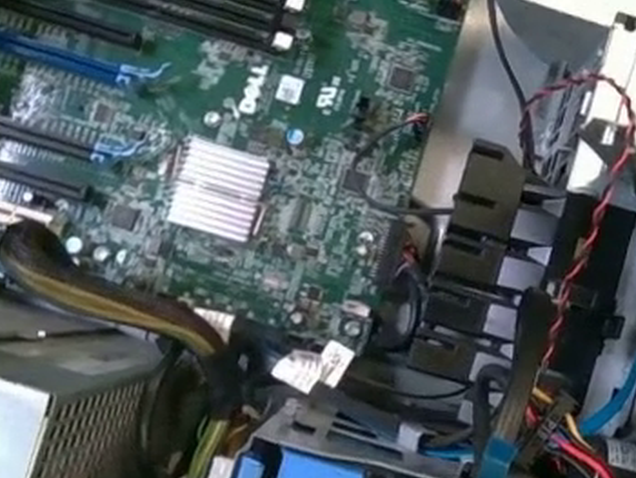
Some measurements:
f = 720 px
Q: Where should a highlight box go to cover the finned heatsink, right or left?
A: Left.
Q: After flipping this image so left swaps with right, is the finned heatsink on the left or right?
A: Right.
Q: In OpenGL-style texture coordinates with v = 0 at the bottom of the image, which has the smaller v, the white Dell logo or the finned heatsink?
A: The finned heatsink.
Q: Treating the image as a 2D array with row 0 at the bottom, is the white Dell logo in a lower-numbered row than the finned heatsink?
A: No.
